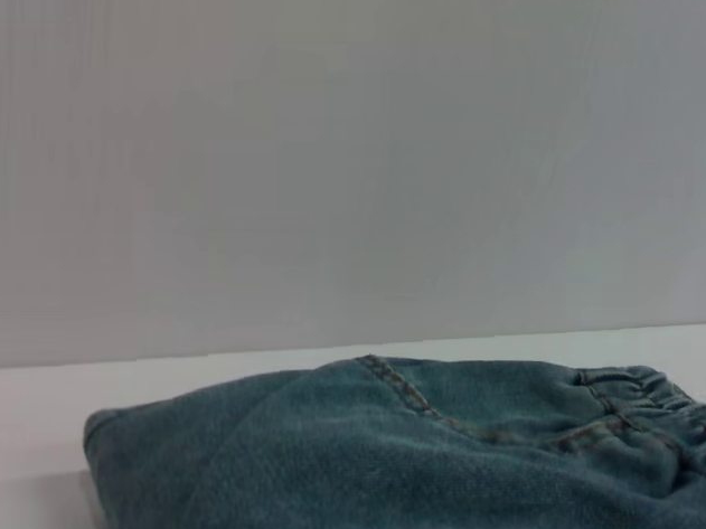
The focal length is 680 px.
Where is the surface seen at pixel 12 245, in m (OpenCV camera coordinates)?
(-0.151, -0.008, 0.304)

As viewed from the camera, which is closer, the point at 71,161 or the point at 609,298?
the point at 71,161

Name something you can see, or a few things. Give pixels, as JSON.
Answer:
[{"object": "shorts", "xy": [385, 455]}]

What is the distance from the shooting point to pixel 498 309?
17.08 inches

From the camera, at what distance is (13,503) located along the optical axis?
0.25 m

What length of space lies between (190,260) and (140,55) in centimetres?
9.8

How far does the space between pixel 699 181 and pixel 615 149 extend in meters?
0.08

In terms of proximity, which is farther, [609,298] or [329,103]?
[609,298]

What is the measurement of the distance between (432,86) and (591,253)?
165 mm

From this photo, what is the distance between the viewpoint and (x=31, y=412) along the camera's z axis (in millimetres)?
298

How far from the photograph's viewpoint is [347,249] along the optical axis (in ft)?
1.22

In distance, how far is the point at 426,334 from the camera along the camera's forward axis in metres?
0.42

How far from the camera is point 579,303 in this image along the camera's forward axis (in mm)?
460

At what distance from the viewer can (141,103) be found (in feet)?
1.00

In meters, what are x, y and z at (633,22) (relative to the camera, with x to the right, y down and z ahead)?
(0.161, -0.139, 0.397)

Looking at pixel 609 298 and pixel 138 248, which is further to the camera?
pixel 609 298

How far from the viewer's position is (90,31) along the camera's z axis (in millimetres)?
289

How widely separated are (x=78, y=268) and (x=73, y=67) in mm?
91
